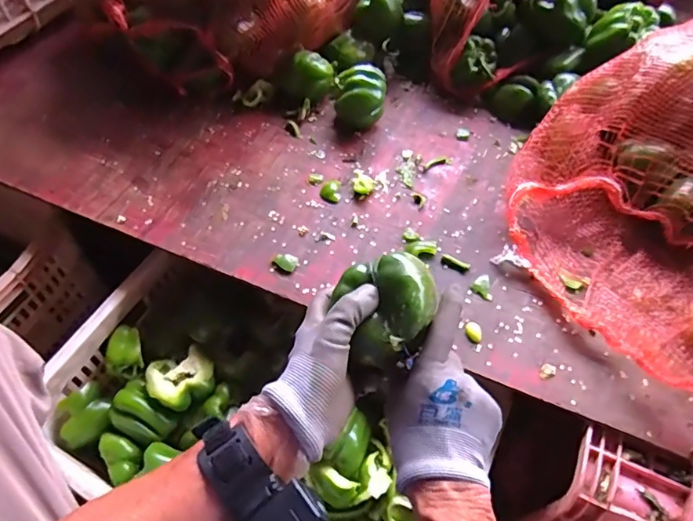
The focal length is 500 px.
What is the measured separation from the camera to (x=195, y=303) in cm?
68.5

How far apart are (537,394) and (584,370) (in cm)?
6.4

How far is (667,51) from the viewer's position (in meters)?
0.638

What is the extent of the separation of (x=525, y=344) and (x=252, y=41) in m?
0.560

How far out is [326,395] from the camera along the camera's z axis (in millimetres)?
357

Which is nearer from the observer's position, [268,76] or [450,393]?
[450,393]

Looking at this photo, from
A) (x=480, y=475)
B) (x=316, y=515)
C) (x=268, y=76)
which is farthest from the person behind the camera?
(x=268, y=76)

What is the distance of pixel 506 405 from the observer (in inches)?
23.39

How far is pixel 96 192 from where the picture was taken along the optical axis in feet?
2.262

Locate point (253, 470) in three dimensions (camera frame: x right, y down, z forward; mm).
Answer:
(-61, 139, 332)

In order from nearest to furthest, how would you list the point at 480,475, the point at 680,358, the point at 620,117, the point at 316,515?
the point at 316,515
the point at 480,475
the point at 680,358
the point at 620,117

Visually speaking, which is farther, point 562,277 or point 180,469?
point 562,277

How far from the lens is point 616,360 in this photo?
0.565 metres

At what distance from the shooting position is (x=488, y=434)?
38.5 cm

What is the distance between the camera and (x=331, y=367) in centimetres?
36.2

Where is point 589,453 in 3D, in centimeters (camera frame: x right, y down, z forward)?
(24.9, 19.8, 51.6)

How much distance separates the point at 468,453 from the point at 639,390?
0.920 ft

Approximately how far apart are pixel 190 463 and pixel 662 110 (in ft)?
2.160

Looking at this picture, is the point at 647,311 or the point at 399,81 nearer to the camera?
the point at 647,311

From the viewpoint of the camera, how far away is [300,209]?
2.236 feet

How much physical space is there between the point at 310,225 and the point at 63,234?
0.410m

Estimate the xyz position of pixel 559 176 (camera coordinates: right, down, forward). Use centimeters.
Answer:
(28.6, -11.3, 67.4)

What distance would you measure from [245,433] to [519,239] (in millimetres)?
423
